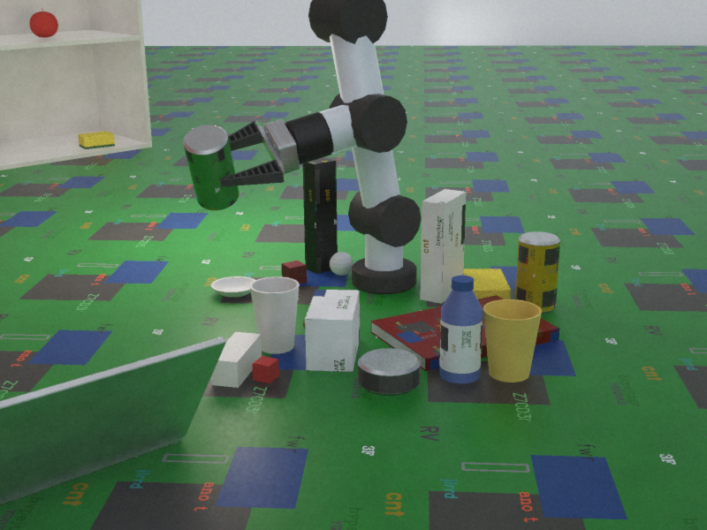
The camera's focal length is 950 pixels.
What's the z-distance of the point at (110,397) from the camera? Reply in plain English.
Its depth is about 0.97 m.
In this image, which is closer: the cup located at (275,312) or the bowl located at (232,286)? Reply in plain English.
The cup is in front.
Could you tell me how far apart the point at (222,321) and the bottle located at (460,333) really are? Reply in plain English.
Straight line: 0.43 m.
Is the can located at (538,269) located more distant from the camera compared to the bottle located at (460,333)? Yes or no?
yes
How far does the camera sit from the point at (27,467)? Reply in plain English.
About 0.99 m.
what depth is the point at (55,131) at
Reply in plain English.
Somewhere near 2.97 m.
Depth estimate for the point at (370,309), please. Reply in plain English.
I'd say 1.56 m.
